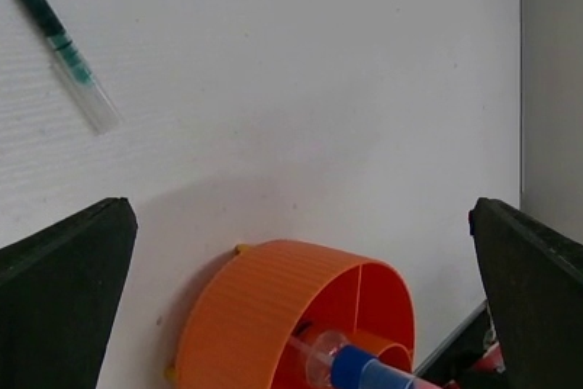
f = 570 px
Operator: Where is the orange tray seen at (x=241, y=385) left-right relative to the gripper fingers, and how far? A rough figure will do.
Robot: 4 cm to the left
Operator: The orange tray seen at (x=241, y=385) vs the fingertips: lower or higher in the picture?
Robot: lower
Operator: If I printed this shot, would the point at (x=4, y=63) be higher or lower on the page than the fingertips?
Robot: higher
